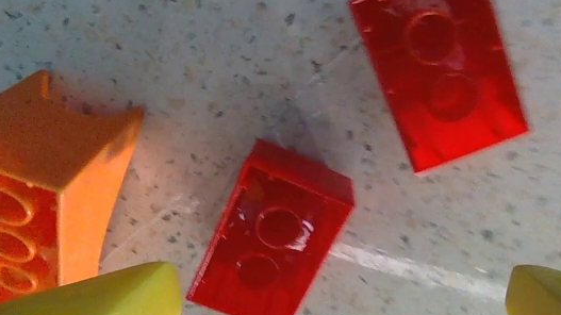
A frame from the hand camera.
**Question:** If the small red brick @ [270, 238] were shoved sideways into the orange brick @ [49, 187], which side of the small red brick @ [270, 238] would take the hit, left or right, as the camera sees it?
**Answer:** Left.

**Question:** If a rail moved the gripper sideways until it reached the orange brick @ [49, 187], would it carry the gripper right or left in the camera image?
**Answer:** Left.

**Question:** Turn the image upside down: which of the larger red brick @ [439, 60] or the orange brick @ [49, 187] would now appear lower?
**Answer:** The larger red brick.

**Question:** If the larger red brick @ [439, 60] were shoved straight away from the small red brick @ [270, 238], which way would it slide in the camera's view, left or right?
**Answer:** Right.

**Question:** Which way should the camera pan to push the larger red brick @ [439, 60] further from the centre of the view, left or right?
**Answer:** Left.

